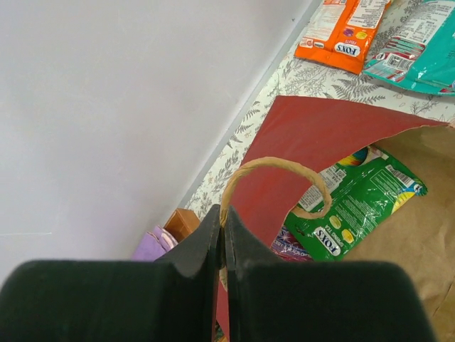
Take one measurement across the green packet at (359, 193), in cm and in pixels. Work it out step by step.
Real size ~ 16.6 cm
Edge pixels: (298, 241), (400, 161)
Apparent size = sqrt((400 - 298)**2 + (241 - 161)**2) = 130 px
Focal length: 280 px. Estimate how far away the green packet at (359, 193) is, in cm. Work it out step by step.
Distance = focal length * real size / apparent size = 280 * 16.6 / 130 = 35.8 cm
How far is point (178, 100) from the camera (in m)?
0.523
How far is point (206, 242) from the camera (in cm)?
9.2
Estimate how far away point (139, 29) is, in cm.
41.8
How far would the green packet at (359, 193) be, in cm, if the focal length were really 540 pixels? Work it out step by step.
Distance = focal length * real size / apparent size = 540 * 16.6 / 130 = 69.0 cm
